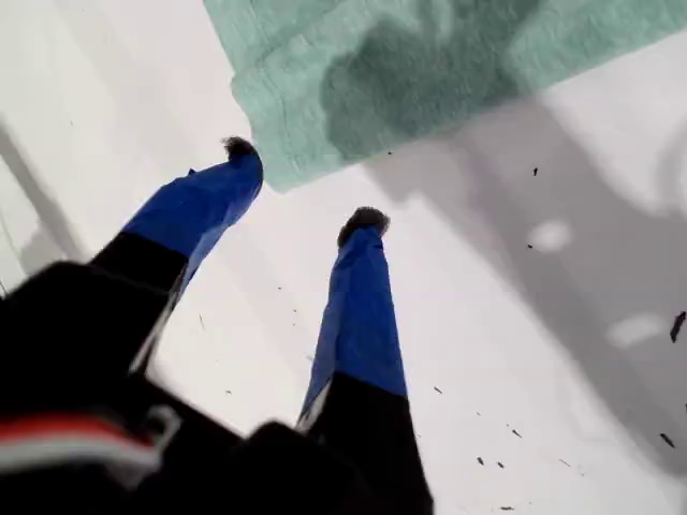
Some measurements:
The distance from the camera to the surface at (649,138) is 5.9 inches.
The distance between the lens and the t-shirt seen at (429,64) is 6.9 inches.
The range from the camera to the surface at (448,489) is 10.6 inches.
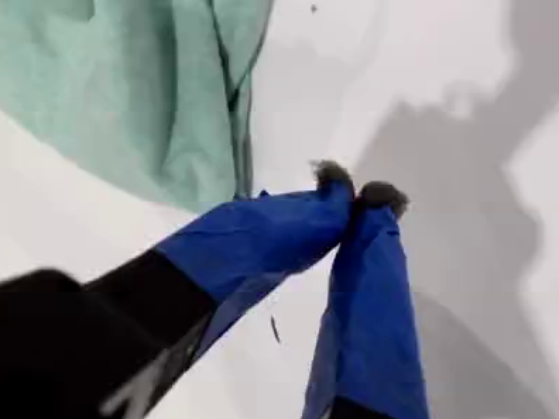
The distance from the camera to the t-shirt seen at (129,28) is 12.8 inches.
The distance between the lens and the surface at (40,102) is 15.2 inches.
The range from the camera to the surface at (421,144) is 10.7 inches.
